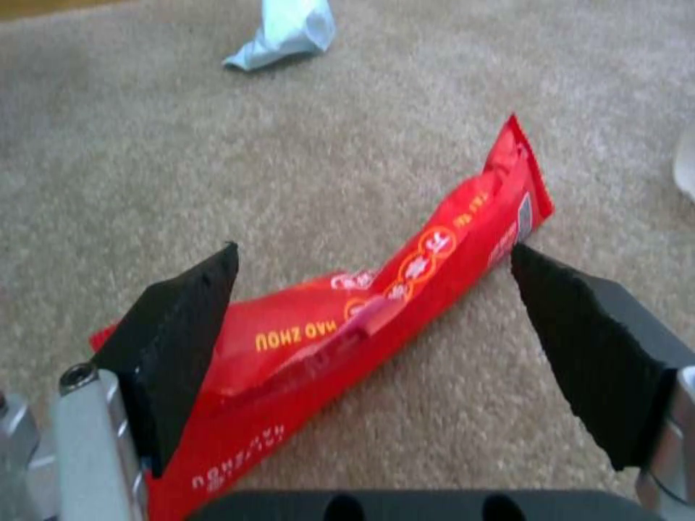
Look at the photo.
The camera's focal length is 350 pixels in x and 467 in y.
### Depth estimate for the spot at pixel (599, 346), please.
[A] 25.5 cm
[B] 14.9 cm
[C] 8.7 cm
[C]

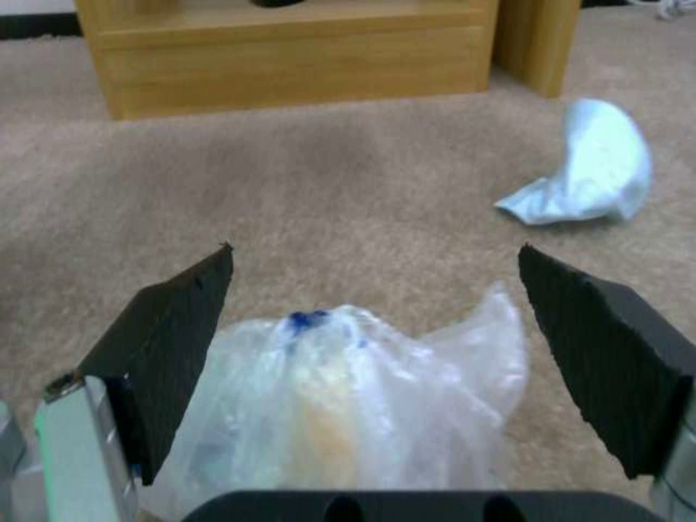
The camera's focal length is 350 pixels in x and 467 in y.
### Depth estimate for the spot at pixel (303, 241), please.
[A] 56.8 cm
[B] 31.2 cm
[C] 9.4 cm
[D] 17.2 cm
[B]

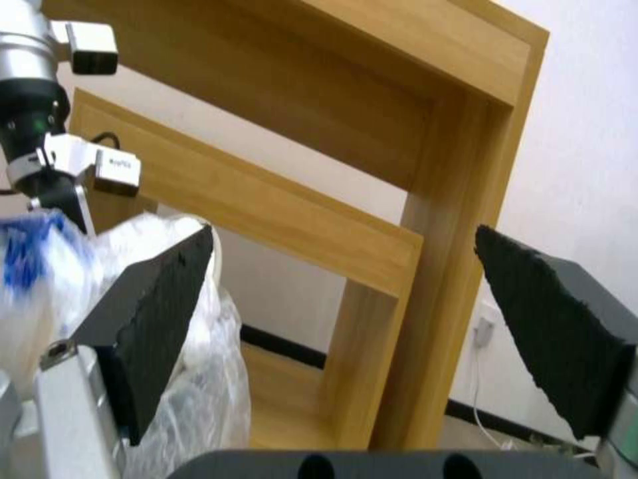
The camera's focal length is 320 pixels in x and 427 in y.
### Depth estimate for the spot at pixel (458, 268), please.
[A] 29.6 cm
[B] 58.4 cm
[B]

